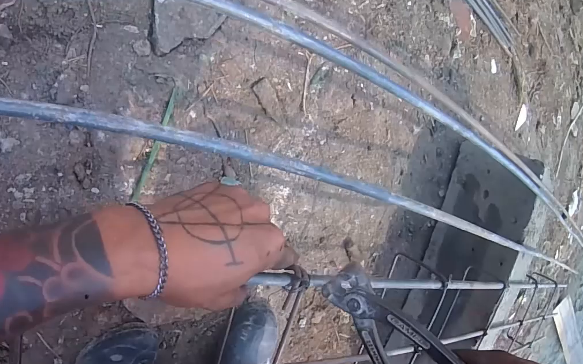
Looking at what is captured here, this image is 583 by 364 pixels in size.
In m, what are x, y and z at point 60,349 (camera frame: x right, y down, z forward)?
(-0.308, 0.217, 0.363)

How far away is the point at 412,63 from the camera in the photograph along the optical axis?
1.950ft

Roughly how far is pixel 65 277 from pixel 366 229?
1.751 feet

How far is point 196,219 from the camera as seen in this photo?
0.188 meters

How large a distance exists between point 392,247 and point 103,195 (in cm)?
54.6

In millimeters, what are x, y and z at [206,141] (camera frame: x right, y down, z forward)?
(-49, -24, 204)

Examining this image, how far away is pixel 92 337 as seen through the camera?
0.378 meters

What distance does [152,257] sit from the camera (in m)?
0.158

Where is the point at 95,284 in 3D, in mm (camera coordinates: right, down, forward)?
(-86, 43, 135)

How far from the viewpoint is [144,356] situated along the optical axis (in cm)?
39.6

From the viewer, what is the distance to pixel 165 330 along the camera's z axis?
17.54 inches

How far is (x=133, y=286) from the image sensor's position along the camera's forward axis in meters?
0.150

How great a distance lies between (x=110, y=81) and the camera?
1.142 ft

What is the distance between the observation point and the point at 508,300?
57.0 cm
